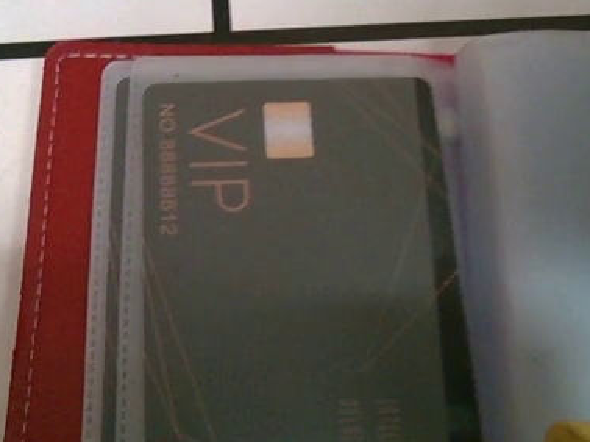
The black VIP credit card at (300, 330) is at a depth of 4.0 inches.
The z-distance from the camera to the surface at (390, 57) is 4.9 inches.
The surface at (275, 285) is at a depth of 4.1 inches.
The nearer to the camera, of the surface at (71, 27) and the surface at (303, 303), is the surface at (303, 303).
Measured from the camera, the surface at (231, 57) is 4.7 inches away.
The Euclidean distance from the black VIP credit card at (300, 330) to the surface at (231, 57) measures 2.1 inches.
Measured point to point, the surface at (71, 27) and the surface at (275, 285) are 2.8 inches apart.
The surface at (344, 381) is at a depth of 3.9 inches.
